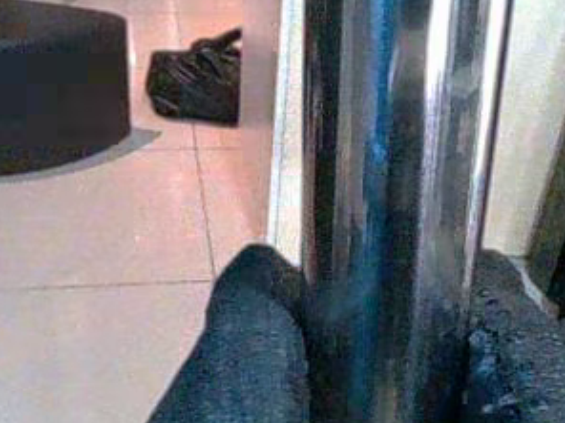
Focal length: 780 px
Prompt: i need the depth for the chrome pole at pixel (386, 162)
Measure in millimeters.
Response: 71 millimeters

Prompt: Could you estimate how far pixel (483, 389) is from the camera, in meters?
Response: 0.077 meters

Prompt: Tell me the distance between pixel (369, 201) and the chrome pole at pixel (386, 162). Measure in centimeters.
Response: 0.4 centimeters

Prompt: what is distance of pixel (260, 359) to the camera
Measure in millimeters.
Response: 75 millimeters

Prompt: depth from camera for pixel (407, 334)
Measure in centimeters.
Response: 7.5 centimeters

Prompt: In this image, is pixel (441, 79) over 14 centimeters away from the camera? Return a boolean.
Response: False

